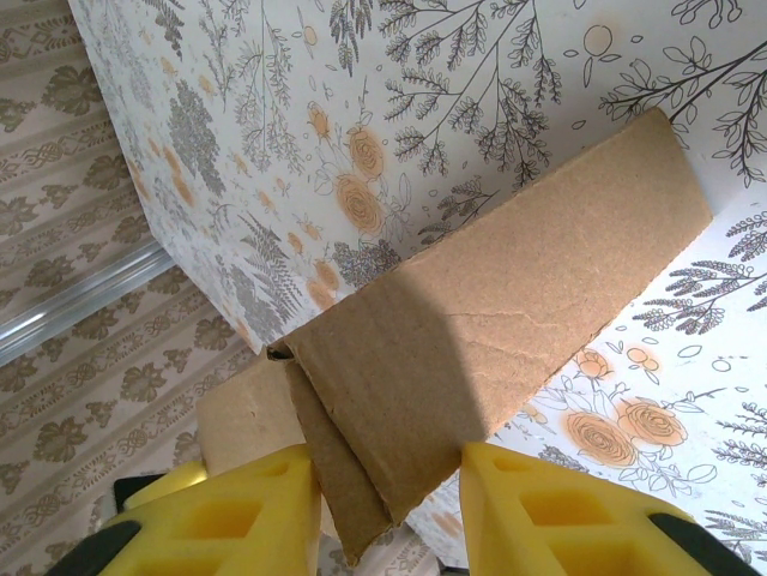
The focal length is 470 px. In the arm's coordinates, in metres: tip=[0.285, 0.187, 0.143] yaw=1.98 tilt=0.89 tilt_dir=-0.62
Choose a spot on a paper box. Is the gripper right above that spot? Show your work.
Paper box: at (411, 371)
Spot straight below the gripper: (675, 184)
Offset right in the image ≈ -0.007 m
Offset up in the image ≈ 0.013 m, ignoring height (the point only appears below the landing spot because of the viewpoint)
Image right, in the arm's axes = (cos(yaw), sin(yaw)) = (cos(1.98), sin(1.98)) = (-0.398, 0.917)
Image up, in the arm's axes = (-sin(yaw), cos(yaw)) = (-0.917, -0.398)
Move = offset right · image right + offset up · image up = -0.007 · (-0.398, 0.917) + 0.013 · (-0.917, -0.398) = (-0.009, -0.012) m
New position = tip + move = (0.285, 0.187) + (-0.009, -0.012) = (0.276, 0.175) m
Length of the move = √((-0.009)² + (-0.012)²) = 0.015 m
Lined up (within 0.02 m)? 0.015 < 0.02, so yes
